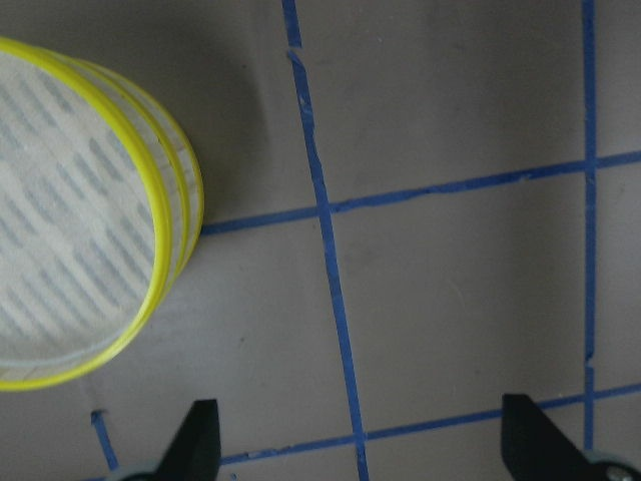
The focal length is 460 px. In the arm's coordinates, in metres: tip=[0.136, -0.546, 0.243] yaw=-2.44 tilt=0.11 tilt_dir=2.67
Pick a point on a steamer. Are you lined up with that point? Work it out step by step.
Steamer: at (75, 251)
Going straight down, the gripper lands at: (324, 250)
Offset right in the picture ≈ -0.174 m
Offset up in the picture ≈ 0.024 m
Picture right, in the arm's axes = (cos(yaw), sin(yaw)) = (cos(-2.44), sin(-2.44)) = (-0.764, -0.645)
Picture up, in the arm's axes = (-sin(yaw), cos(yaw)) = (0.645, -0.764)
Move = offset right × picture right + offset up × picture up = -0.174 × (-0.764, -0.645) + 0.024 × (0.645, -0.764) = (0.148, 0.094) m
New position = tip + move = (0.136, -0.546) + (0.148, 0.094) = (0.284, -0.452) m
Distance to move = √(0.148² + 0.094²) = 0.175 m
Lined up (within 0.02 m)? 0.175 ≥ 0.02, so no
